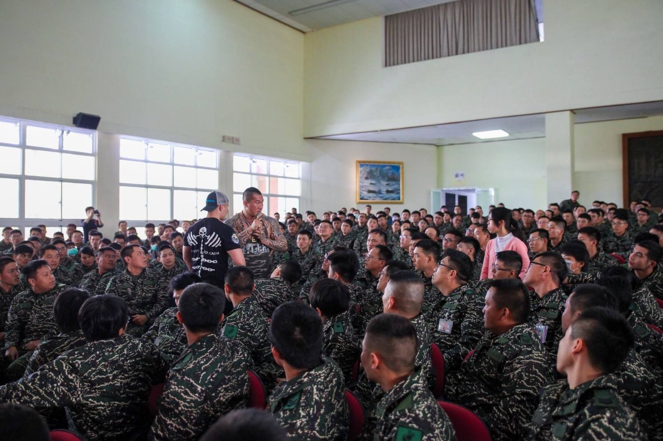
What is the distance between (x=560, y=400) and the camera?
1586 mm

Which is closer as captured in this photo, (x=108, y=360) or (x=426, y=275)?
(x=108, y=360)

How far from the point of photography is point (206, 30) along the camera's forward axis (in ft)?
37.7

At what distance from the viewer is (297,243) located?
686 centimetres

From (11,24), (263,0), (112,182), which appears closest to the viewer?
(11,24)

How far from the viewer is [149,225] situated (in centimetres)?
924

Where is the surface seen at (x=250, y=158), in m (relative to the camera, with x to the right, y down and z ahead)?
(-2.22, -1.70, 12.99)

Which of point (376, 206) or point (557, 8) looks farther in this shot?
point (376, 206)

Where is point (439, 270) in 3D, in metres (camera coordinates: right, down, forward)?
(0.72, 0.34, 3.18)

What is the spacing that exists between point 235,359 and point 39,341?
7.06ft

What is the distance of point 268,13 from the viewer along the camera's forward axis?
506 inches

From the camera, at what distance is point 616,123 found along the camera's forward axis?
38.6 feet

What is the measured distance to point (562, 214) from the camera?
8254mm

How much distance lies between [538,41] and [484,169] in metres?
4.87

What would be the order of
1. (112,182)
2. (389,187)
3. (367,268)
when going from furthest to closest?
(389,187) → (112,182) → (367,268)

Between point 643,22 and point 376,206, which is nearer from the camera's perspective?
point 643,22

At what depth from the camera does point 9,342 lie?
3538mm

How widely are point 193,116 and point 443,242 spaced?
24.6 ft

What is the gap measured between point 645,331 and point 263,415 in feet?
7.74

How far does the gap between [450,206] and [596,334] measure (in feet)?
46.4

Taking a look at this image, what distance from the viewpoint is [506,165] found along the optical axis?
1439 centimetres

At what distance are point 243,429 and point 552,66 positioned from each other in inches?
440

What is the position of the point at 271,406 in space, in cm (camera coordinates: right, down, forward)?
(-22, 68, 174)
